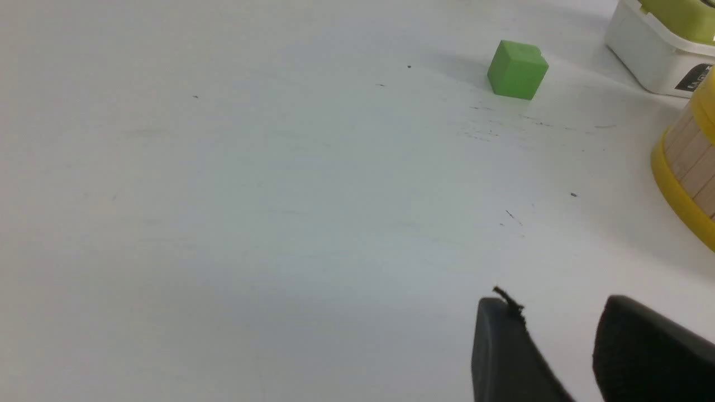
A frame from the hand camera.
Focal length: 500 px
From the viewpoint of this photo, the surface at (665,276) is 30.9 centimetres away.
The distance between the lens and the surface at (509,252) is 29.7 centimetres.
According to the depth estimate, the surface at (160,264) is 24.4 centimetres from the camera.
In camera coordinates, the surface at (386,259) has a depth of 27.4 centimetres.
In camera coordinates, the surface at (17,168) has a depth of 27.1 centimetres.
